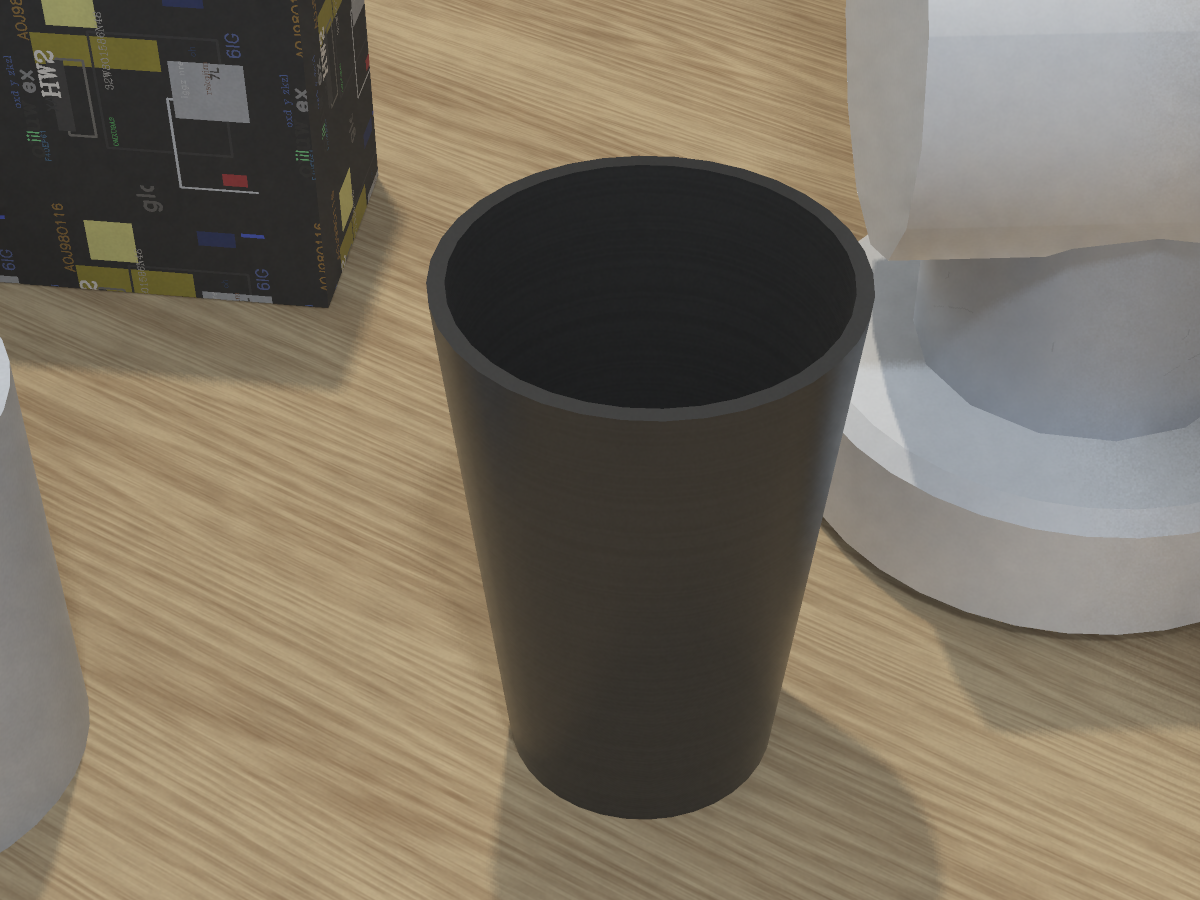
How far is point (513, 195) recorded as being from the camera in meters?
0.36

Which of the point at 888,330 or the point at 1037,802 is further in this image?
the point at 888,330

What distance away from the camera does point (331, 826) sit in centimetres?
39.3

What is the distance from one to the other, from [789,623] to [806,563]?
1.4 centimetres

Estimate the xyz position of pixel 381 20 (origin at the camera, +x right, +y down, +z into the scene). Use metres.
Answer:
(-0.066, -0.129, 0.625)

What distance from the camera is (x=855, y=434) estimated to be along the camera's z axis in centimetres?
43.0

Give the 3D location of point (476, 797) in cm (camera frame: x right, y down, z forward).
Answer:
(-2.4, 6.6, 39.8)

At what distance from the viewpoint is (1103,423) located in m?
0.42

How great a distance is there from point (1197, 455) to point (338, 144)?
0.719ft

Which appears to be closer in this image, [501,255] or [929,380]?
[501,255]

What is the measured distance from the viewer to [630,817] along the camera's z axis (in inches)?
15.50

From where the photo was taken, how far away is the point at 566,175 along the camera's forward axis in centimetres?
36.7

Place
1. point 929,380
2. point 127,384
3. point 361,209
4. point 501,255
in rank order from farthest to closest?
point 361,209 > point 127,384 > point 929,380 > point 501,255

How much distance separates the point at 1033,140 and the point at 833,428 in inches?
2.63

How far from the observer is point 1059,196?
0.37 meters

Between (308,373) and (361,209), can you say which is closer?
(308,373)

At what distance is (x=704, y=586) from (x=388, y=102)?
0.927ft

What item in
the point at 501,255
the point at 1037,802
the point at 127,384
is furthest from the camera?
the point at 127,384

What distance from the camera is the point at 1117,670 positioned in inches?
16.67

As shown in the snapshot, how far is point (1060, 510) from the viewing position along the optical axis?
1.343ft

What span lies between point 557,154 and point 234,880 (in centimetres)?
25.1

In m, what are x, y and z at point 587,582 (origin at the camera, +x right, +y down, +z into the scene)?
(-0.002, 0.022, 0.346)

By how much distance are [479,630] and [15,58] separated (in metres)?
0.17
